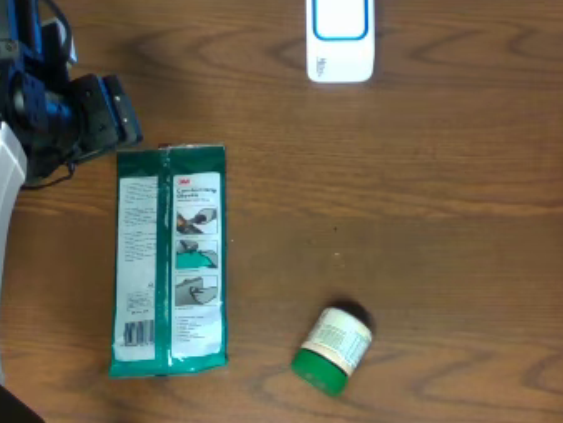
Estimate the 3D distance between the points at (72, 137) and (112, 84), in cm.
7.7
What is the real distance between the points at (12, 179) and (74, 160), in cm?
18.6
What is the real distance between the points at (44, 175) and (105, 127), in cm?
9.0
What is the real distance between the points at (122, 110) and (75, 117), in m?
0.052
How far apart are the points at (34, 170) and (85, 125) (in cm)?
6.7
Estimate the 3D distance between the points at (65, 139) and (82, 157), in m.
0.045
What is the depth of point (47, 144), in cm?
63.2
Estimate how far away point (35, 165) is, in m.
0.699
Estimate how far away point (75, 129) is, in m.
0.665
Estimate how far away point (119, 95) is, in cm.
70.3
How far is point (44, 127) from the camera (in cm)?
56.8
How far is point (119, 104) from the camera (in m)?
0.703
